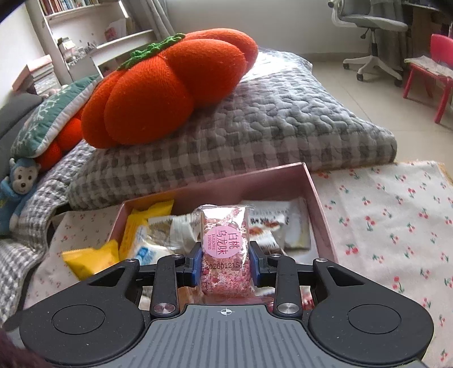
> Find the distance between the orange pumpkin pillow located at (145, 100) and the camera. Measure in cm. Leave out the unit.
24.5
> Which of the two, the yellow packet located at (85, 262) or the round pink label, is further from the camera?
yellow packet
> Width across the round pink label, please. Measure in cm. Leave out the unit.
2.4
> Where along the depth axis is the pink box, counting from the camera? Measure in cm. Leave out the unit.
23.8
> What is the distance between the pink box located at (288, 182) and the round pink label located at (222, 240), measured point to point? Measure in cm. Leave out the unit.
13.8
